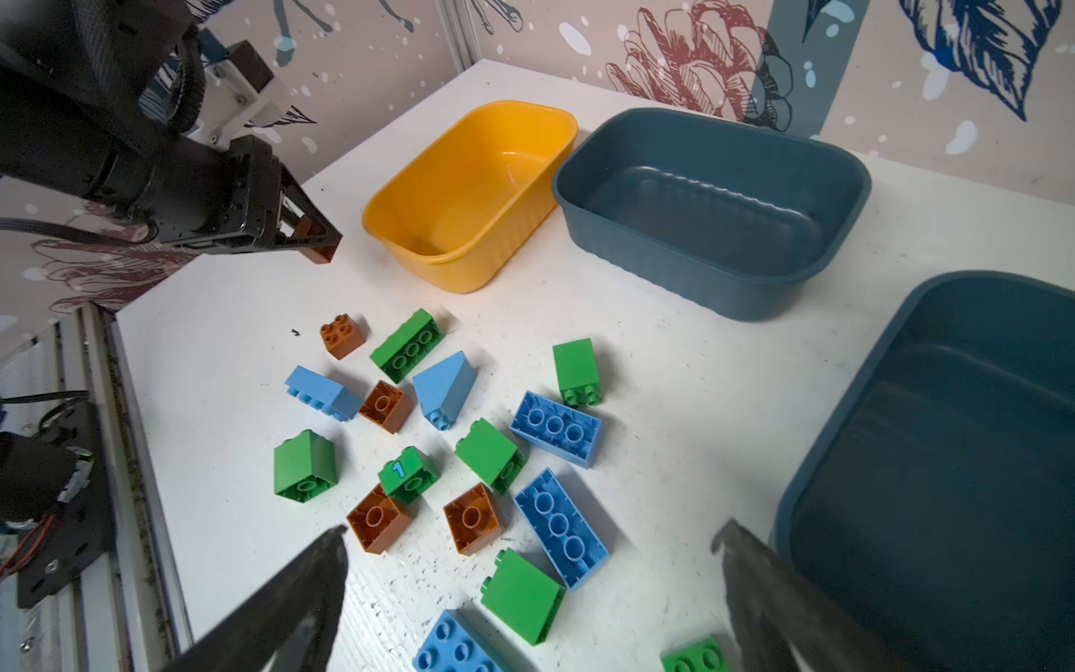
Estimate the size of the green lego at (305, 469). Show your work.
True span: about 5.6 cm
Edges: (304, 431), (306, 501)
Span in the image = sqrt((306 - 304)^2 + (501 - 431)^2) = 70 px
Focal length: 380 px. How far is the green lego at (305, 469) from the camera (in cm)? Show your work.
Distance = focal length * true span / span in the image = 380 * 5.6 / 70 = 30.4 cm
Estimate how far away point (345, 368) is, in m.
0.39
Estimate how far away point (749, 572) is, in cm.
8.0
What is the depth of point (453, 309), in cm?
39.7
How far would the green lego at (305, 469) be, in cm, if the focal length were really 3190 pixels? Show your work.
Distance = focal length * true span / span in the image = 3190 * 5.6 / 70 = 255.2 cm
